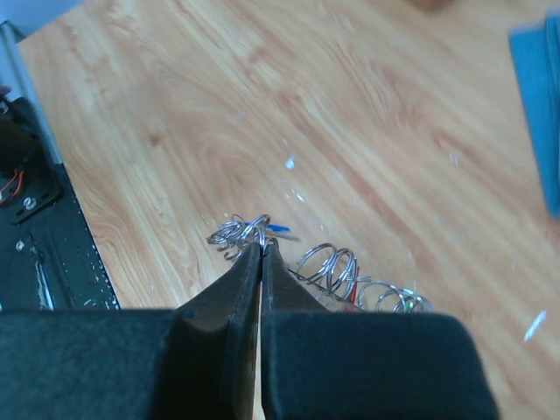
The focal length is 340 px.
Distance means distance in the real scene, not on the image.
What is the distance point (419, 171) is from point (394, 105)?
0.082m

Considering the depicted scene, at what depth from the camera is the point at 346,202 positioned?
0.331 metres

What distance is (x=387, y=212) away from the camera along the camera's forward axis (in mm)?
320

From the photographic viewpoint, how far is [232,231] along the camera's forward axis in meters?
0.343

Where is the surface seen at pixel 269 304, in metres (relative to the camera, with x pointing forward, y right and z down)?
(0.082, -0.002, 0.023)

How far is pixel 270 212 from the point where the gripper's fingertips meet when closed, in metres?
0.195

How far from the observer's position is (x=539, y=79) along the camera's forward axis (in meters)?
0.333

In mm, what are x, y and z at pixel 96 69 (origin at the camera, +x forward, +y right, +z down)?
(486, -260, -199)

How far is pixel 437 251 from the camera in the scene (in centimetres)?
29.7

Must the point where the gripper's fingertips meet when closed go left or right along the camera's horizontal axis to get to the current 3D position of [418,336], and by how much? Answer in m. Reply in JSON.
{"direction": "right", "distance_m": 0.020}

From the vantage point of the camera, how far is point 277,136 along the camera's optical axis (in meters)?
0.377

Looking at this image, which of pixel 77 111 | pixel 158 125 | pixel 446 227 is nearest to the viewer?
pixel 446 227

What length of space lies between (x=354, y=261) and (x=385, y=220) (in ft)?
0.160

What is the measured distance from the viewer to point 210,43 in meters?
0.458

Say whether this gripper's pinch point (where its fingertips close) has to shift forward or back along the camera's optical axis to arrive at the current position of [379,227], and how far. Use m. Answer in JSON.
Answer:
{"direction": "forward", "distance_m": 0.167}

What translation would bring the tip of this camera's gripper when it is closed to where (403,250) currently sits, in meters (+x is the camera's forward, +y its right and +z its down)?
(0.154, 0.119, 0.019)

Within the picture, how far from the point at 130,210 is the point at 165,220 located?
0.156 ft

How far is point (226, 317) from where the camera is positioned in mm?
72

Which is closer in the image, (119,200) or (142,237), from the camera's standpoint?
(142,237)

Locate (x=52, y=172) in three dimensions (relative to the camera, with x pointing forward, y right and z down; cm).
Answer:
(41.6, -27.7, -4.3)

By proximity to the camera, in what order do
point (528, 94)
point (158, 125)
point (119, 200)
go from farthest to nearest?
point (158, 125)
point (119, 200)
point (528, 94)

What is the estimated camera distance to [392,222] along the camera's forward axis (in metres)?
0.315

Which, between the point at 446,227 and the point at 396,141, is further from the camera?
the point at 396,141

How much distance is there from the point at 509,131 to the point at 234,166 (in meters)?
0.276

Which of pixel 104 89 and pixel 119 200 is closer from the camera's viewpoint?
pixel 119 200

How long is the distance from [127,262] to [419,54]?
0.393 metres
